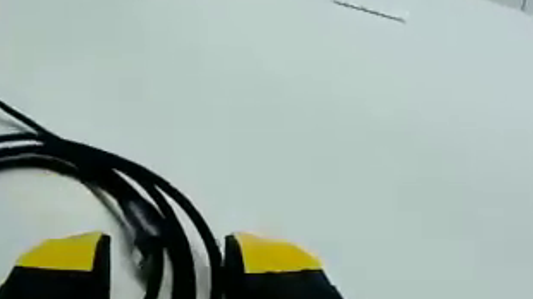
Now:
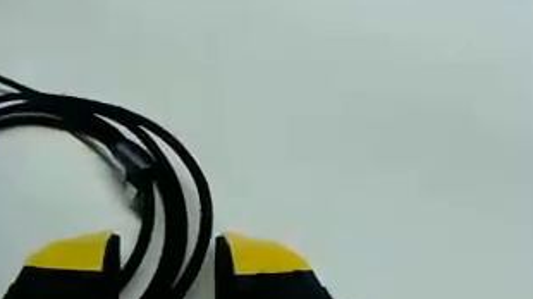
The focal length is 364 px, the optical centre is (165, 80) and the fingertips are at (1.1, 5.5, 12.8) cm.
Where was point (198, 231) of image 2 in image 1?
out of view
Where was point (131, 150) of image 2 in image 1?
[144, 212]
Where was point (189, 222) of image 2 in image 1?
[197, 297]
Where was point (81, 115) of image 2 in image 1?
[97, 168]
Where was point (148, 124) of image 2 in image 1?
[165, 186]
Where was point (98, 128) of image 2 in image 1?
[112, 182]
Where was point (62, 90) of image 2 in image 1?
[81, 136]
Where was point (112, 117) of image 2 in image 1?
[129, 173]
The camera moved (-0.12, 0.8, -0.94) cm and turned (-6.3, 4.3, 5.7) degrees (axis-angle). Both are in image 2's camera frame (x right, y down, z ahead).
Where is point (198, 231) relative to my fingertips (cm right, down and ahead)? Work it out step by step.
Match in image 1: out of view, so can't triangulate
Depth by eye ≈ 13.3 cm
Right of the camera ≈ 1.3 cm
Down from the camera ≈ 5.9 cm
From the fingertips = (right, down, depth) − fingertips = (1.3, 5.9, 13.3) − (1.1, 5.5, 12.8) = (0.2, 0.4, 0.5) cm
Between the fingers? maybe
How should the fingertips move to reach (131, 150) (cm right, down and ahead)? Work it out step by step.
Match in image 1: (144, 212)
Lens distortion: too large to triangulate
Depth by eye ≈ 16.0 cm
Right of the camera = (x − centre x) × depth / focal length = (131 − 165) × 16.0 / 364 = -1.5 cm
Down from the camera = (y − centre y) × depth / focal length = (150 − 80) × 16.0 / 364 = 3.1 cm
From the fingertips = (right, down, depth) − fingertips = (-1.5, 3.1, 16.0) − (1.1, 5.5, 12.8) = (-2.6, -2.4, 3.2) cm
Between the fingers? no
